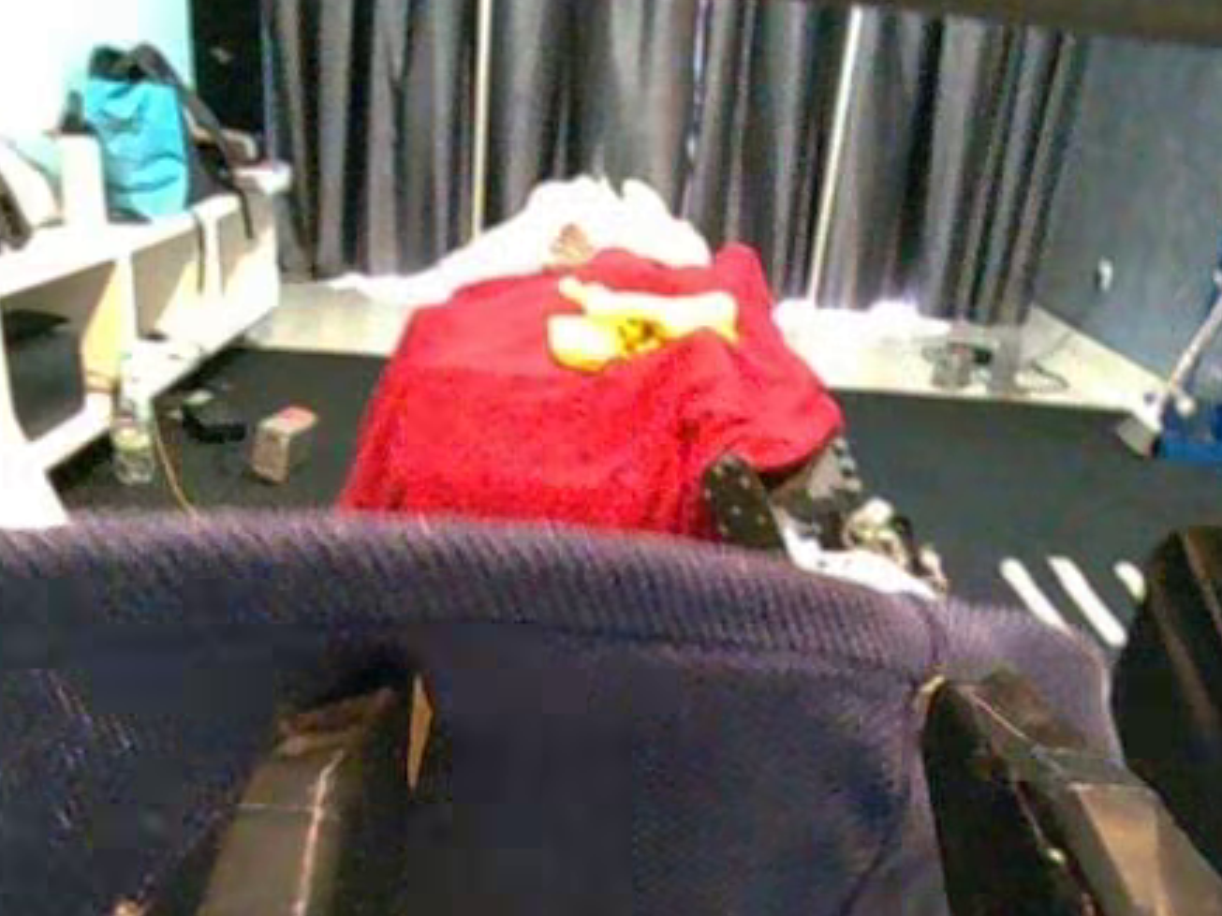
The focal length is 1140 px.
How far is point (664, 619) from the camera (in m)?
0.104
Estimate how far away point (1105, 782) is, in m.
0.080
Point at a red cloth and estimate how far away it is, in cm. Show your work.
Pixel: (481, 431)
Edges: (380, 390), (821, 390)
Size in pixels = 821 - 380 = 441 px
Physical size ~ 52.5 cm
Distance = focal length * physical size / size in pixels = 1140 * 52.5 / 441 = 135.7 cm
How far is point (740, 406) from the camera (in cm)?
122.5
